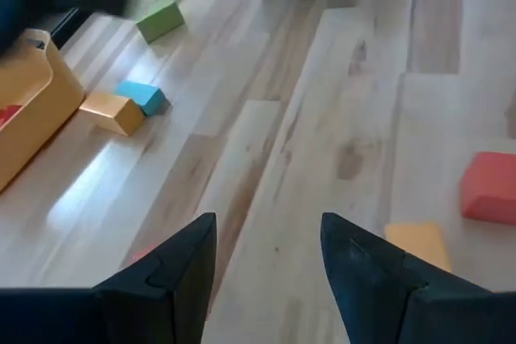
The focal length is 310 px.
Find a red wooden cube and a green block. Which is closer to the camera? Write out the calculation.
Red wooden cube: pixel (502, 186), depth ≈ 16.8 cm
Green block: pixel (159, 19), depth ≈ 40.7 cm
Comparison: 16.8 < 40.7
Answer: red wooden cube
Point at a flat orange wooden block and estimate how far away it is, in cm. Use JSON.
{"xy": [419, 242], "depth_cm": 18.0}
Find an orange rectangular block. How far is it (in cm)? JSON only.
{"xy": [113, 111], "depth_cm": 31.0}
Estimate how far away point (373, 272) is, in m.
0.07
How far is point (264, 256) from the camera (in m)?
0.22
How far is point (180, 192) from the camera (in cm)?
27.0
